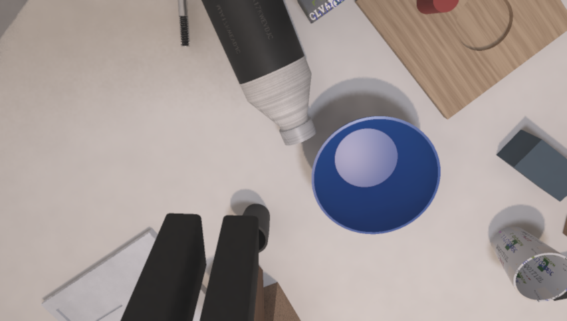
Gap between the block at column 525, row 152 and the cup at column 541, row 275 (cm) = 4.1 cm
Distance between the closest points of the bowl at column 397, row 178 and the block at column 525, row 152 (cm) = 7.3 cm
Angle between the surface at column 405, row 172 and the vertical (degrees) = 28°
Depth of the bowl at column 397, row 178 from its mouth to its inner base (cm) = 5.0 cm
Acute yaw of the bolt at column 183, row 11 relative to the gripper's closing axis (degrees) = 89°
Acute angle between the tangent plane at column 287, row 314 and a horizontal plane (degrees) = 90°
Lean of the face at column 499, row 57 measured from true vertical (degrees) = 90°
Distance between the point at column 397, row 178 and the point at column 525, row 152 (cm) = 10.8 cm
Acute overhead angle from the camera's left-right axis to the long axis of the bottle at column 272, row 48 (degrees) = 67°
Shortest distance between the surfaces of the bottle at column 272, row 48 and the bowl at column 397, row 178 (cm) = 1.1 cm
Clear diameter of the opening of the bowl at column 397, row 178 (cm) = 10.1 cm
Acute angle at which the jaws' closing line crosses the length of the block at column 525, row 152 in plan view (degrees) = 33°
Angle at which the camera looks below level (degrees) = 70°
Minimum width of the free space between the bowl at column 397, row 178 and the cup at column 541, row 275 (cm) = 9.9 cm
